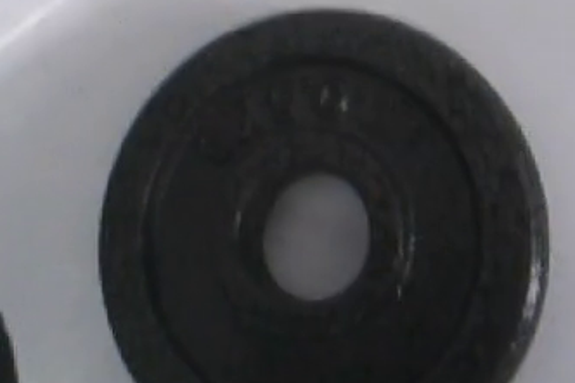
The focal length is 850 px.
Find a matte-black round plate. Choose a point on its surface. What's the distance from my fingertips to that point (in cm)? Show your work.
Where the fingertips would meet: pixel (350, 372), depth ≈ 12.0 cm
Matte-black round plate: pixel (198, 257), depth ≈ 17.2 cm
Ahead = object depth − fingertip depth = 17.2 − 12.0 = 5.2 cm
Right of the fingertips ≈ -3.0 cm
Down from the fingertips ≈ -0.9 cm
Total distance = √(ahead² + right² + down²) = √(5.2² + (-3.0)² + (-0.9)²) = 6.1 cm
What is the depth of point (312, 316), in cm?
16.5
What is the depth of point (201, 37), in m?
0.198
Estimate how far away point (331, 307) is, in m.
0.164
